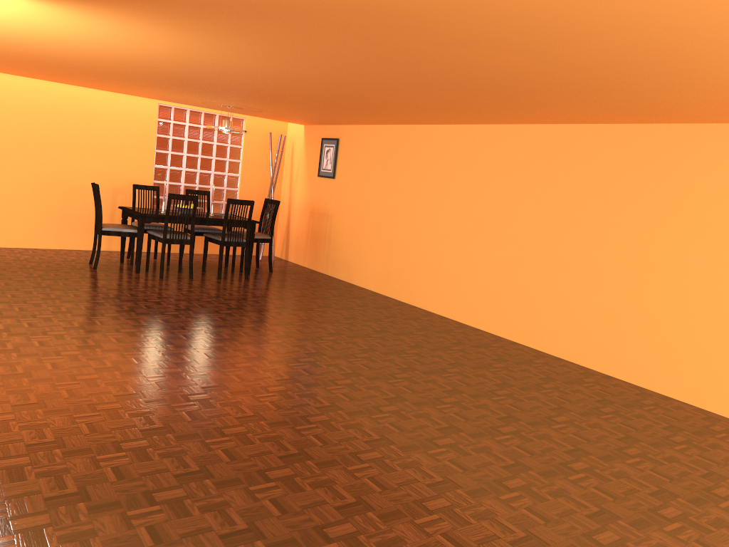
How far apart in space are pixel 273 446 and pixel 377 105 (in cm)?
314

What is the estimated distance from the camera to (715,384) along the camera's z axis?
12.4ft

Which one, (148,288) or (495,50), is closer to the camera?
(495,50)

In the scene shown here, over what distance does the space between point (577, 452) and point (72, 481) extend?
213 centimetres

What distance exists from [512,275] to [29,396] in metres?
3.55

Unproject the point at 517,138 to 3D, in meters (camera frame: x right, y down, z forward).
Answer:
(1.23, -1.08, 5.05)

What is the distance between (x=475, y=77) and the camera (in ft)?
10.7

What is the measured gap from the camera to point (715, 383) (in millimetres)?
3795

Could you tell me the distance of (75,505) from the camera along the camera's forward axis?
201 centimetres

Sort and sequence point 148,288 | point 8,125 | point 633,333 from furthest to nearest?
point 8,125, point 148,288, point 633,333

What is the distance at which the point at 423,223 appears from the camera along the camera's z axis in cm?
597

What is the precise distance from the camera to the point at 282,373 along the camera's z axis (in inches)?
140

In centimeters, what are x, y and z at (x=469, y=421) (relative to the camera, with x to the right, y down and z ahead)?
(53, 74, 317)

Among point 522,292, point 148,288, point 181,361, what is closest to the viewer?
point 181,361

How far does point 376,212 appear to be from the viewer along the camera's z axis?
21.6 ft

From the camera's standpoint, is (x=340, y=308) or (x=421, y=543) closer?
(x=421, y=543)

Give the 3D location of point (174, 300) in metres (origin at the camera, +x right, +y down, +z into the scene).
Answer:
(-1.52, 0.22, 5.05)

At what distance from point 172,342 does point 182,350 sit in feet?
0.52

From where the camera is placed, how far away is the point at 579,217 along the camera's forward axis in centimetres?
458

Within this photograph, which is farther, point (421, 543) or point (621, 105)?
point (621, 105)

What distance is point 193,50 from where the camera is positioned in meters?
3.45

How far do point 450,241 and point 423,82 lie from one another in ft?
7.35

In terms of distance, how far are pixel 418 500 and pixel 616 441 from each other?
4.41 ft
